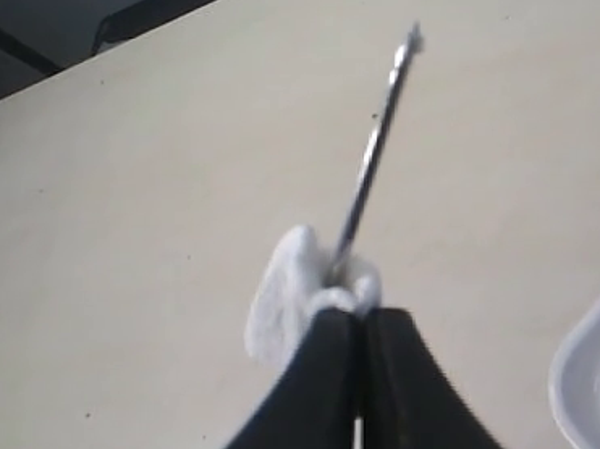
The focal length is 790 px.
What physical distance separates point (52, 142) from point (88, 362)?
12.34 inches

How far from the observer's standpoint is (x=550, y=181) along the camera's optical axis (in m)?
0.397

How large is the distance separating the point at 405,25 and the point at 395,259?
0.172 metres

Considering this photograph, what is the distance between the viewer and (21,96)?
0.996m

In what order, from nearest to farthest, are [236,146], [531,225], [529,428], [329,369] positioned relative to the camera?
[329,369]
[529,428]
[531,225]
[236,146]

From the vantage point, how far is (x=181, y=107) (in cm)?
70.2

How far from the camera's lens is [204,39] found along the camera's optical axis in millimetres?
720

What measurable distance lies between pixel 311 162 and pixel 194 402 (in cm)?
17.3

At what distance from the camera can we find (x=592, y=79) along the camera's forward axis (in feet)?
1.316

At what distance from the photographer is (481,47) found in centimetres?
46.8

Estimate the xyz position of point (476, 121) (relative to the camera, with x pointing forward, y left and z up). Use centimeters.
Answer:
(44.8, -10.1, 5.9)

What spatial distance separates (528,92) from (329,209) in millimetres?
149

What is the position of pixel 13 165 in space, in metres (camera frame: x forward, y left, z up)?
(0.920, 0.317, 0.068)

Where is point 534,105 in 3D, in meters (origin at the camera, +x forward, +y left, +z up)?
(0.422, -0.128, 0.064)

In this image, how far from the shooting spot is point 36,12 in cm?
148.7

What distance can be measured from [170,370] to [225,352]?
55mm

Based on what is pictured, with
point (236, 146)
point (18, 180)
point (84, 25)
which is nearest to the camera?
point (236, 146)

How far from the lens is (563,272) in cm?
37.4

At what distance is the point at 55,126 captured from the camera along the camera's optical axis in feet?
2.893

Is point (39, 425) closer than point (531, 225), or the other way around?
point (531, 225)

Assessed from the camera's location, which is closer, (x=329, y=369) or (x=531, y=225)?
(x=329, y=369)

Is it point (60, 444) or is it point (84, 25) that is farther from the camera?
point (84, 25)

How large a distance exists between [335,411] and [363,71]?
1.539 feet
